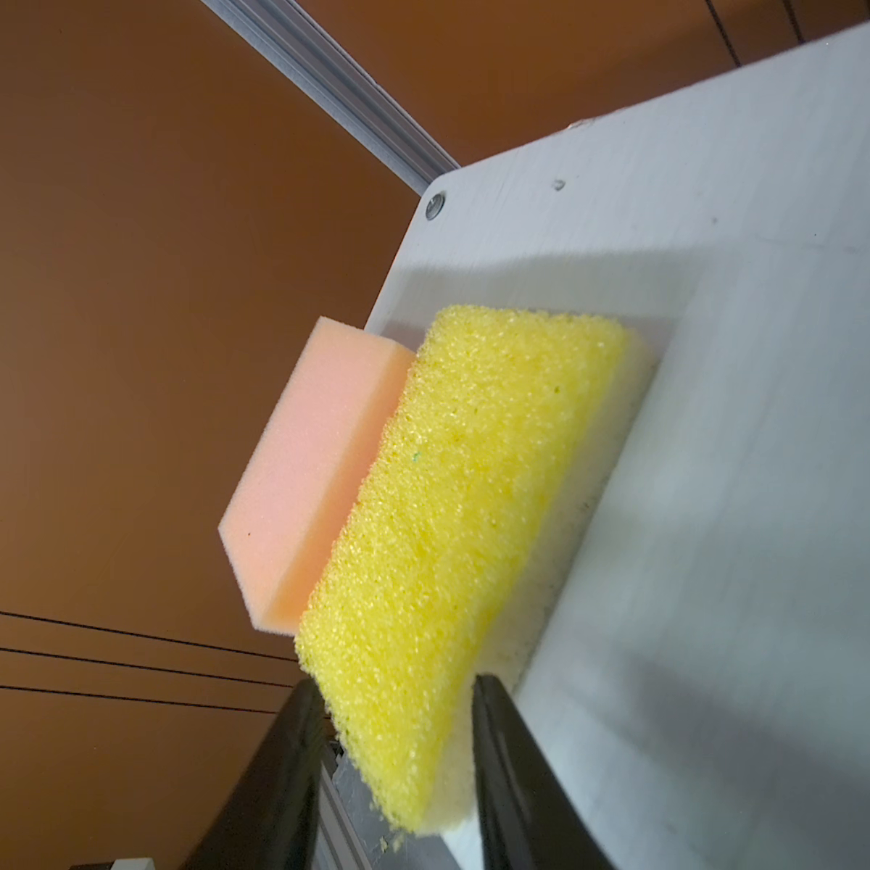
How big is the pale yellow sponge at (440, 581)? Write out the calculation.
True size ≈ 11.7 cm
Edges: (361, 772), (552, 315)
Size in pixels = sqrt((552 - 361)^2 + (772 - 315)^2) = 495 px
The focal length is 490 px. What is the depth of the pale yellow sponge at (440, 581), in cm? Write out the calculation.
Distance = focal length * true size / size in pixels = 490 * 11.7 / 495 = 11.6 cm
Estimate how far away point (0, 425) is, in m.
0.467
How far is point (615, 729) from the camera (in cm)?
9.7
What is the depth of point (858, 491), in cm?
8.2
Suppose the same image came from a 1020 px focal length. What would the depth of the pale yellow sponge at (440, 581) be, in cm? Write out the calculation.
Distance = focal length * true size / size in pixels = 1020 * 11.7 / 495 = 24.1 cm
